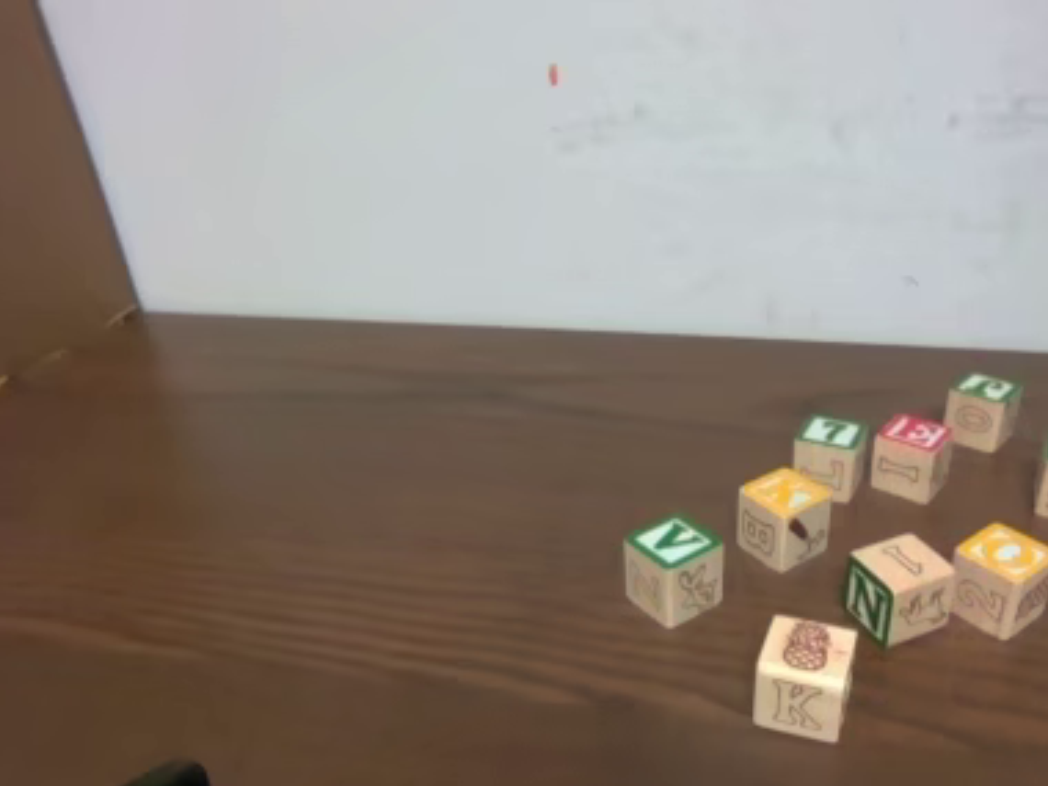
Set the gripper width for the pale block near (900, 577): how wide is it in inches?
1.7 in.
How far does the camera sit from the pale block near (900, 577) in inches?
13.4 in.
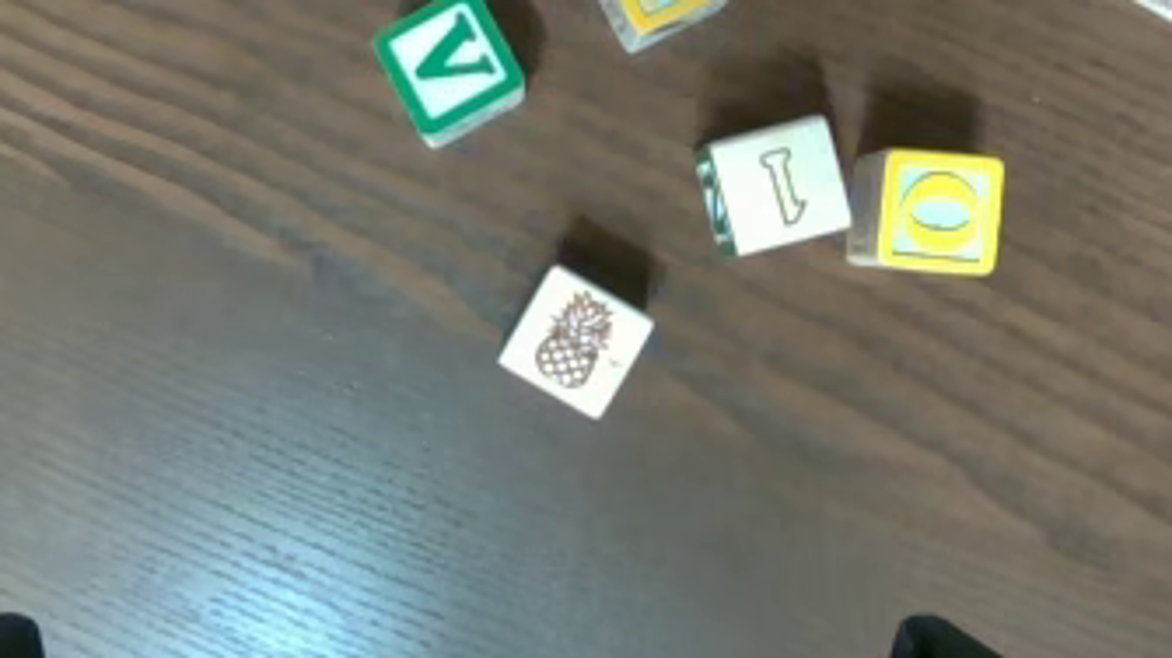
Set the gripper width for the pineapple-picture block near (579, 334): how wide is it in inches?
1.2 in.
How far does the camera sit from the pineapple-picture block near (579, 334) in inches?
11.5 in.
